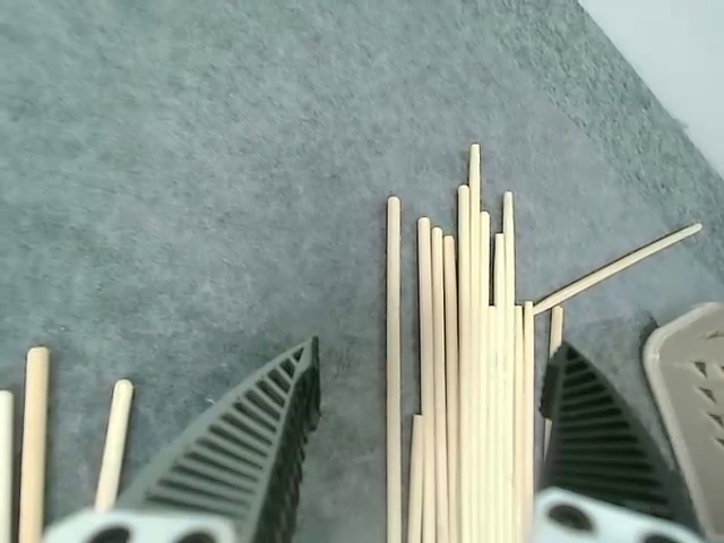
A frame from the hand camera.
The distance from the camera to point (430, 450) is 22.2 cm.
The camera is separated from point (109, 377) by 16.7 cm.
Measured point to point, point (171, 309) and point (517, 216) are 18.7 cm apart.
The range from the camera to point (171, 309) is 18.0 cm.
The estimated depth of point (381, 216) from the camera is 23.3 cm.
Measured from the camera, the farther of point (517, 216) and point (662, 203) is point (662, 203).
The camera is separated from point (464, 477) by 22.8 cm.
In the real scene, point (381, 216) and point (430, 450) are separated by 10.5 cm, point to point.
